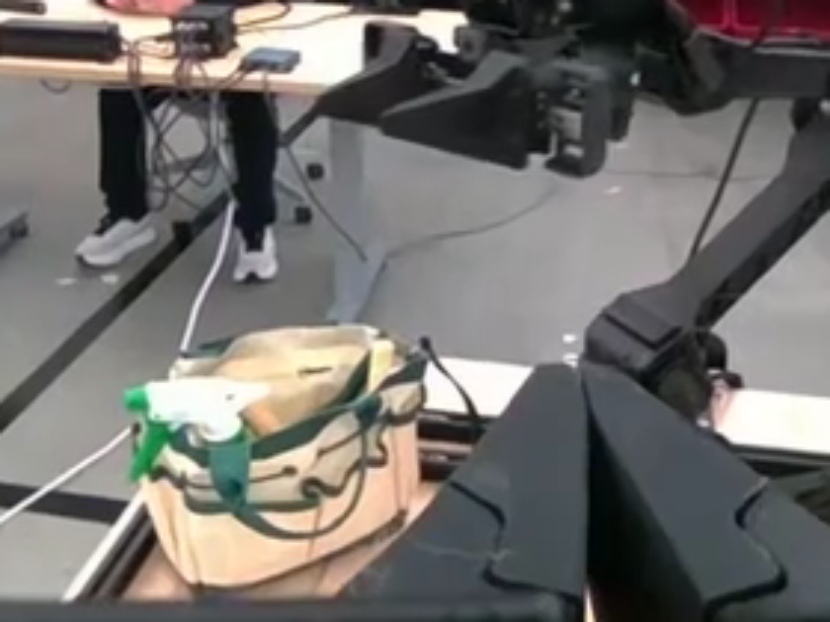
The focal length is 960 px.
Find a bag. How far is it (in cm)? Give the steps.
Location: (318, 496)
Edge pixels: (158, 457), (416, 457)
Span in pixels = 416 − 158 = 258 px
True span ≈ 18.7 cm
Depth = focal length × true span / span in pixels = 960 × 18.7 / 258 = 69.6 cm
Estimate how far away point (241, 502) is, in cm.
61.9
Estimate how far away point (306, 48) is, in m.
2.242
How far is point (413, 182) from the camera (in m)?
3.620
